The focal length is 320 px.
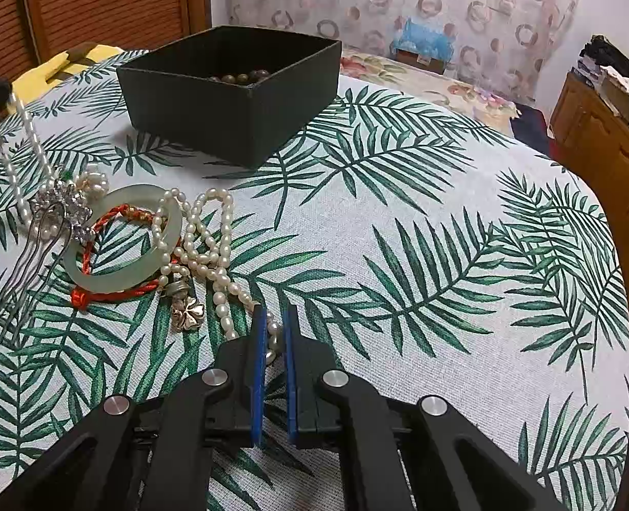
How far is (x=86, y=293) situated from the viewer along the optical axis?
0.122 meters

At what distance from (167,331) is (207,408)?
0.212ft

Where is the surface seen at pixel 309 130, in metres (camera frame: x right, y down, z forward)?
(-0.002, -0.092, 0.222)

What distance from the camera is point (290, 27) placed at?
1.747 metres

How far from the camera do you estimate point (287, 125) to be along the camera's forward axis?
0.197 meters

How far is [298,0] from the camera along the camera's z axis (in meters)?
1.579

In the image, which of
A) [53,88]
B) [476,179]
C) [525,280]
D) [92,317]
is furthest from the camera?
[53,88]

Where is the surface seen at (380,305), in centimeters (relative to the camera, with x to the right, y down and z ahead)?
(3.0, 2.3, 14.1)

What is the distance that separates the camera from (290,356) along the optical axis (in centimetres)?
9.3

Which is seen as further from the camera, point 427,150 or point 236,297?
point 427,150

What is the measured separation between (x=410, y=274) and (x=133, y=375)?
13.5 centimetres

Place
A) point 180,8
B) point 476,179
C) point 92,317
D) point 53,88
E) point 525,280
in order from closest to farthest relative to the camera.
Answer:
point 92,317 → point 525,280 → point 476,179 → point 53,88 → point 180,8

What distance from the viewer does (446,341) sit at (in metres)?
0.132

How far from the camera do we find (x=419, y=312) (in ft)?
0.460

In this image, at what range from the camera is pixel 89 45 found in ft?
1.614

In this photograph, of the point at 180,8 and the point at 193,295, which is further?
the point at 180,8

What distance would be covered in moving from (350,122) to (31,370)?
10.50 inches

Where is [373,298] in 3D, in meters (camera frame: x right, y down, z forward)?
(0.027, 0.020, 0.143)

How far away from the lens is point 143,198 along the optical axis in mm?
158

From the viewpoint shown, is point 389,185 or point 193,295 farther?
point 389,185

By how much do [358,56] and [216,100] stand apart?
48.87 inches

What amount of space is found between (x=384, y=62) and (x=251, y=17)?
129.9 centimetres

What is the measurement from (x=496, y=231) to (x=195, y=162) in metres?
0.201
